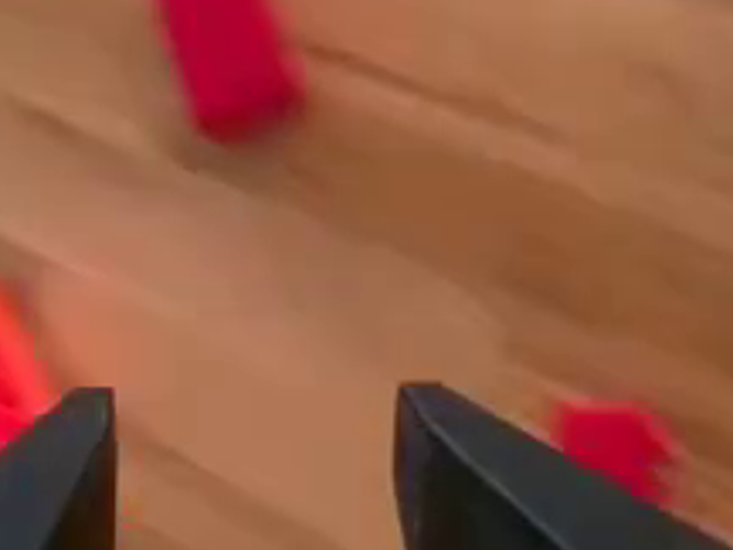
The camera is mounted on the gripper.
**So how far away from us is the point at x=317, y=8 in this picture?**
Depth: 33.2 centimeters.

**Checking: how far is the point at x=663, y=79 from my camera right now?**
It's roughly 30.3 centimeters from the lens.

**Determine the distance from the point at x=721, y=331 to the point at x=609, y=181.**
About 4.6 centimeters apart.

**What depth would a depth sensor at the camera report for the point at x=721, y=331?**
I'd say 29.0 centimeters.

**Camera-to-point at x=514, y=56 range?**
I'd estimate 31.4 centimeters.

